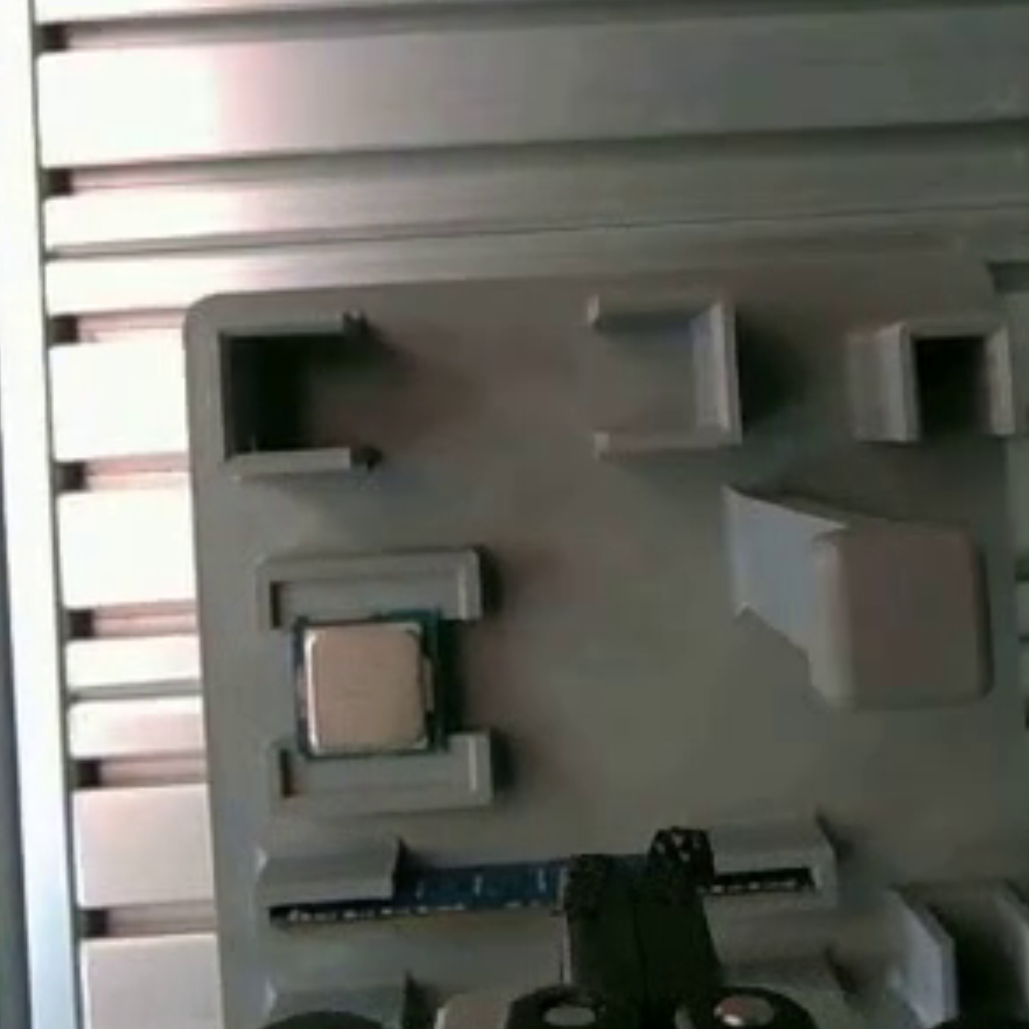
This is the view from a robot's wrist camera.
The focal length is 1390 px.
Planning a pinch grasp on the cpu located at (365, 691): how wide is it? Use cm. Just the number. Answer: 3.4
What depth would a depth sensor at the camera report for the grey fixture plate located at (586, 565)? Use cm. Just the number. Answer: 37.0
